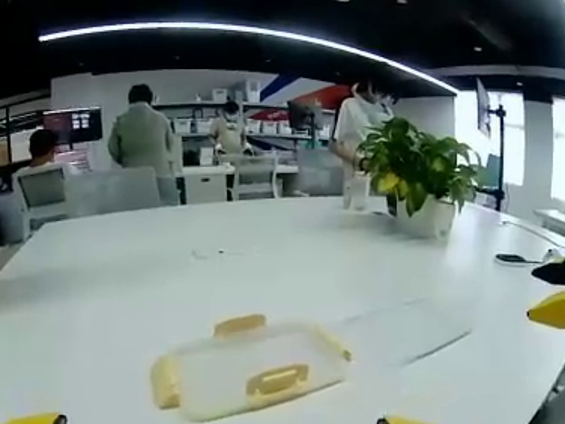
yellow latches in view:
yes
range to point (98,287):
45 cm
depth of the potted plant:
81 cm
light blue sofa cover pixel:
no light blue sofa cover in view
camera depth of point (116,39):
428 cm
